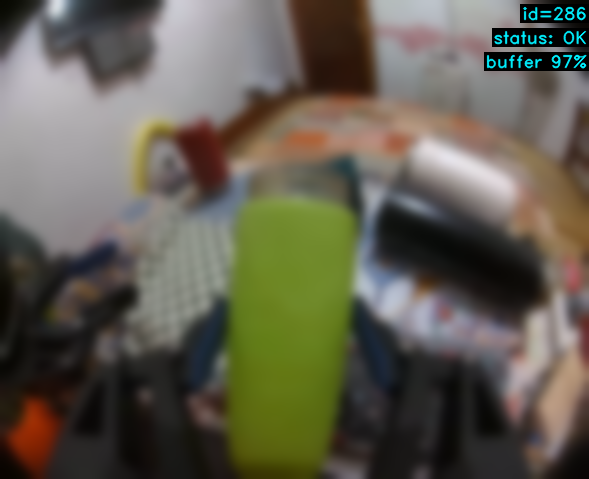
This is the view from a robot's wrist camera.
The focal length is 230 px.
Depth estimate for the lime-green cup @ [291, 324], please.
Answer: 78 mm
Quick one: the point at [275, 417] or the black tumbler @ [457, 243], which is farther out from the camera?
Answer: The black tumbler @ [457, 243]
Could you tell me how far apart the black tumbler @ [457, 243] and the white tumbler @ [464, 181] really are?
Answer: 73 mm
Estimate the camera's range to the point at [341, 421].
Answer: 129 mm
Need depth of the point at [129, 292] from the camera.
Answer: 115 mm
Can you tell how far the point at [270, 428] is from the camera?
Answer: 72 mm
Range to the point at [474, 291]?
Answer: 169 mm
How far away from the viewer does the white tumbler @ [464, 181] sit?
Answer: 170 mm
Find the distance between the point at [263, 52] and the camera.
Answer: 1637 mm
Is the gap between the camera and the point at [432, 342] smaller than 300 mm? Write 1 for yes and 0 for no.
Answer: 1
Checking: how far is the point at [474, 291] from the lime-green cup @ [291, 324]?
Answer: 210 mm
